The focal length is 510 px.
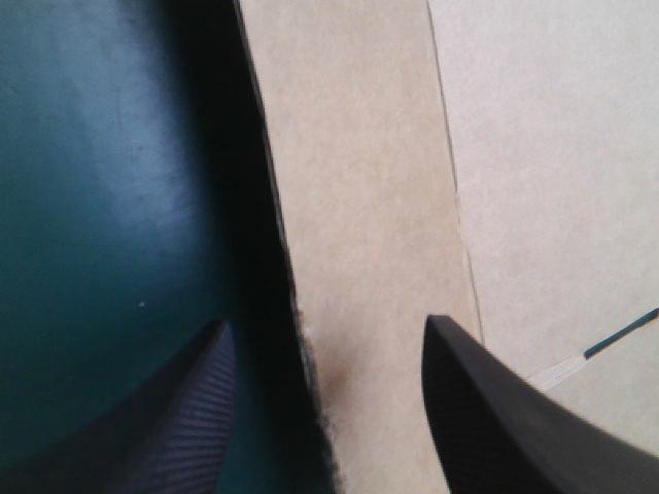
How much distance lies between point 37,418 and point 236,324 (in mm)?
59

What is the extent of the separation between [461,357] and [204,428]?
0.161ft

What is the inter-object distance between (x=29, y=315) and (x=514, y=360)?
188mm

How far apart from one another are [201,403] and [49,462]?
0.03 m

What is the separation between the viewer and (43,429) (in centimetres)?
14.4

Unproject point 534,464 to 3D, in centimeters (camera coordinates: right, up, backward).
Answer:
(2.6, -3.0, -6.3)

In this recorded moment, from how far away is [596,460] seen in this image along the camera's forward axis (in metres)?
0.06

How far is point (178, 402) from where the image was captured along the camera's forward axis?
8.1 centimetres

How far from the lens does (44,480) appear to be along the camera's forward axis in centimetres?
6.0

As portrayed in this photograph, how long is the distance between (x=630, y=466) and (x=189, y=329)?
124 mm

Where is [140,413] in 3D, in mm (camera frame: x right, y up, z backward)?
(-28, -29, -78)

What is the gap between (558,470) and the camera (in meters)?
0.06

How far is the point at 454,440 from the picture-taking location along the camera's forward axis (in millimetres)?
97

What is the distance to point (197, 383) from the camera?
89mm

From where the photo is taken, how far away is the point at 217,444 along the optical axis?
10.3 centimetres

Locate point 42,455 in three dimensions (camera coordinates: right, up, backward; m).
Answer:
(-0.037, -0.031, -0.067)

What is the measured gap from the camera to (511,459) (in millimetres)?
70
